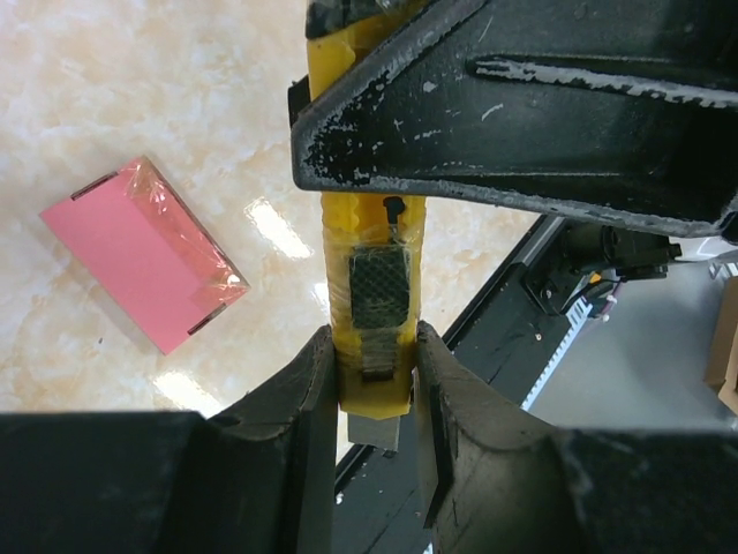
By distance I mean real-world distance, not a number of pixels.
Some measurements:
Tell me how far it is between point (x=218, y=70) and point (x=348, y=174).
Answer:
roughly 0.372 metres
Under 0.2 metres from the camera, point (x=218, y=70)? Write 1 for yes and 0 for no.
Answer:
0
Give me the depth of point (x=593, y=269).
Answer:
roughly 0.537 metres
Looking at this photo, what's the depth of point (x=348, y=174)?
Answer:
roughly 0.081 metres
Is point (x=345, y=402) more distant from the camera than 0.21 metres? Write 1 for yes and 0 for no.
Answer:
0
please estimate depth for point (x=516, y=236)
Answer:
roughly 0.550 metres
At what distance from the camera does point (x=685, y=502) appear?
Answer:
roughly 0.030 metres
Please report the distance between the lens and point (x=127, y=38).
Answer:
roughly 0.356 metres
